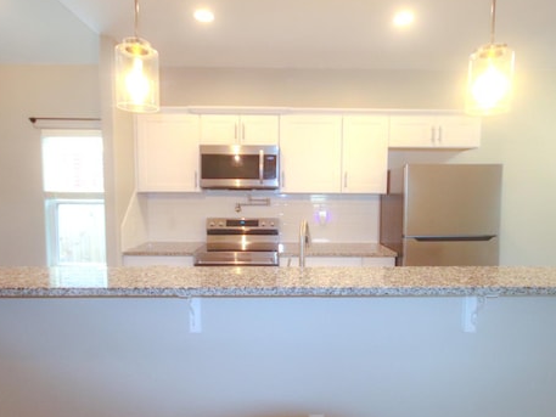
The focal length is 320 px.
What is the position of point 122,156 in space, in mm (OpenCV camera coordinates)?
(-1339, -445, 2839)

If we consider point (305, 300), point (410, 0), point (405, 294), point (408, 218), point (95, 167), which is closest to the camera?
point (405, 294)

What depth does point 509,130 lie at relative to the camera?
3.17 meters

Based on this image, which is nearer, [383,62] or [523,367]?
[523,367]

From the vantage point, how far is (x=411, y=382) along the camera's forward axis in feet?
4.04

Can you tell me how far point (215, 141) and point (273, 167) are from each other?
60 cm

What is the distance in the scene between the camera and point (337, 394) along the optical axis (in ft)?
4.08

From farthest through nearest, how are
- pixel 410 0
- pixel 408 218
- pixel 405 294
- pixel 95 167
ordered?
pixel 95 167 → pixel 408 218 → pixel 410 0 → pixel 405 294

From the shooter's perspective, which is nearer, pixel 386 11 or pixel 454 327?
pixel 454 327

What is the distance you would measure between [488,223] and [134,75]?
9.13 feet

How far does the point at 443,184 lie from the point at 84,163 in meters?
3.47

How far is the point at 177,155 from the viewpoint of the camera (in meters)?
3.03

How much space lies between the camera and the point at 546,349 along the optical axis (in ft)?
4.00

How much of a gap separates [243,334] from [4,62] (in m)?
3.82

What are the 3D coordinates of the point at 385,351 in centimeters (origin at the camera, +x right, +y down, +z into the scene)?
(43, 58, 123)

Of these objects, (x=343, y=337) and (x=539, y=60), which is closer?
(x=343, y=337)

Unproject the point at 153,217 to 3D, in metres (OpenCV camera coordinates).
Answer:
(-1.28, 0.10, 3.36)

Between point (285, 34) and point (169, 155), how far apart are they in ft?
4.78

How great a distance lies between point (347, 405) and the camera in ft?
4.09

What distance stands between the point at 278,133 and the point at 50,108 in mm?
2316

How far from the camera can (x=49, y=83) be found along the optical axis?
10.9 feet

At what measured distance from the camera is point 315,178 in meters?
3.00

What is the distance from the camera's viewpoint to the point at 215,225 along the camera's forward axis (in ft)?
10.7
